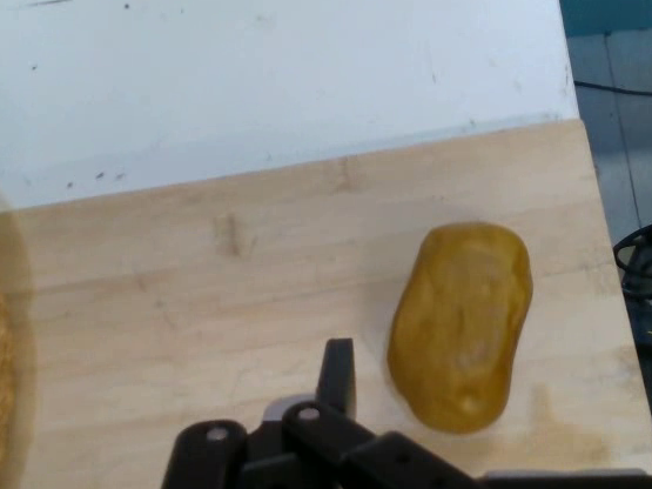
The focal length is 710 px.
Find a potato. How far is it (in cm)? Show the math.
Pixel: (462, 325)
Endpoints: (433, 428), (483, 222)
Size in pixels = sqrt((483 - 433)^2 + (428 - 222)^2) = 212 px
Actual size: about 9.3 cm
Depth = focal length * actual size / size in pixels = 710 * 9.3 / 212 = 31.1 cm
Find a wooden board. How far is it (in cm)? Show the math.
Pixel: (212, 295)
Endpoints: (20, 348), (620, 297)
Size in pixels = sqrt((620 - 20)^2 + (348 - 297)^2) = 602 px
Actual size: about 30.1 cm
Depth = focal length * actual size / size in pixels = 710 * 30.1 / 602 = 35.5 cm
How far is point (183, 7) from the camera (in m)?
0.43
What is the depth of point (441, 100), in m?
0.40
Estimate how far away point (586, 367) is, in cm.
33.9
